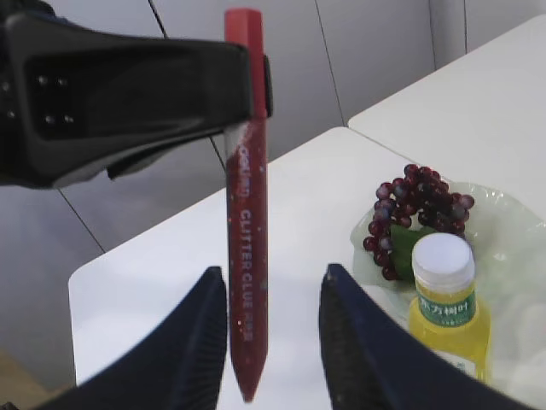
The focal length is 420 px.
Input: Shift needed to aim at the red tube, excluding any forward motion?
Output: Left 7 millimeters, then up 36 millimeters.
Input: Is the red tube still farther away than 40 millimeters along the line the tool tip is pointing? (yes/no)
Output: No.
